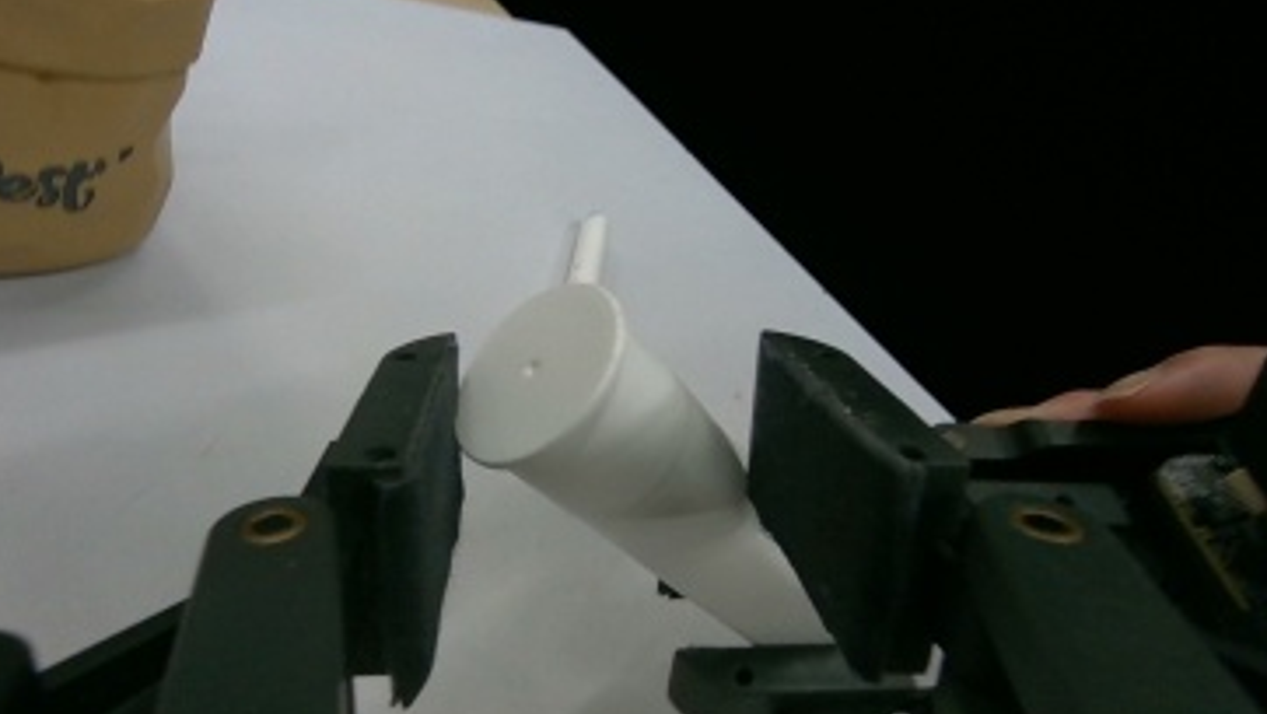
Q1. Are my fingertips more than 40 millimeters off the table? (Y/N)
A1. Y

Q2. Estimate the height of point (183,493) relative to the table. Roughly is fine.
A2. 0 millimeters

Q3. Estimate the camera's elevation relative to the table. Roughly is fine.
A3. 152 millimeters

